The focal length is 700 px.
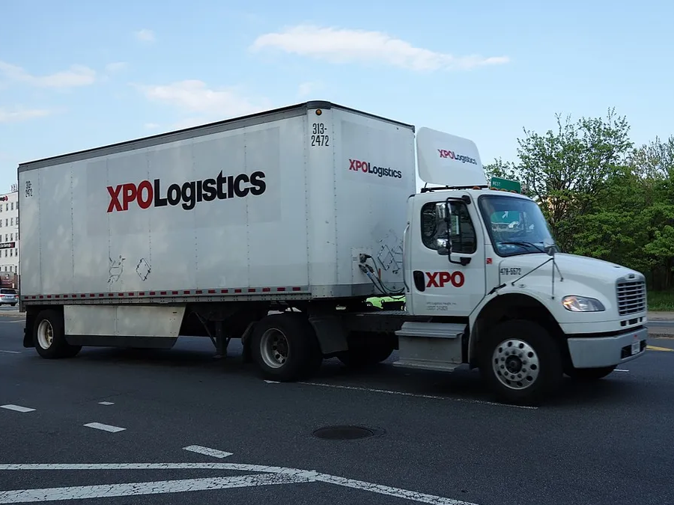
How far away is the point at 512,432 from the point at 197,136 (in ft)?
23.4

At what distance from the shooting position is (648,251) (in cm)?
3866

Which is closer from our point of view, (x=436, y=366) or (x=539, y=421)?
(x=539, y=421)

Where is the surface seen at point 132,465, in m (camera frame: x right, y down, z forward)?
(-1.76, 1.83, 6.10)

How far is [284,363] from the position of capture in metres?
10.4

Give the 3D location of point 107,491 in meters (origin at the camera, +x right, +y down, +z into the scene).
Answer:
(-1.74, 1.81, 5.38)

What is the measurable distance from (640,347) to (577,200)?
34784 mm

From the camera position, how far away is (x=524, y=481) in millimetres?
5252

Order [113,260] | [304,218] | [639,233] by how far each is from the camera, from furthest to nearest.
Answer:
[639,233] → [113,260] → [304,218]

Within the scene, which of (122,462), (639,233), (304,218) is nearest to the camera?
(122,462)

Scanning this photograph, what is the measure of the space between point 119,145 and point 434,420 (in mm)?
8054

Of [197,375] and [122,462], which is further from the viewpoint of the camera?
[197,375]

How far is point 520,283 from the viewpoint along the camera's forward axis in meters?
8.22

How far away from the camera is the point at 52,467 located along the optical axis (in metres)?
6.13

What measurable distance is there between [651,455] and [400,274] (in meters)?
5.22

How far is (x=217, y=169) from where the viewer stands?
36.7ft

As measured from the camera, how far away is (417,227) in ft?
30.5

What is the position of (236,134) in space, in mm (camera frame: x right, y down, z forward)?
(-1553, -1829, 10905)

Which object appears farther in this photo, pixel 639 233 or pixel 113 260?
pixel 639 233

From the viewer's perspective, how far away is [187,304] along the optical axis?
11.9 m

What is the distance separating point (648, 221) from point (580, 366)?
3589 cm

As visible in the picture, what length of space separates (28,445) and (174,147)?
19.8 ft

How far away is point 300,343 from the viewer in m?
10.2
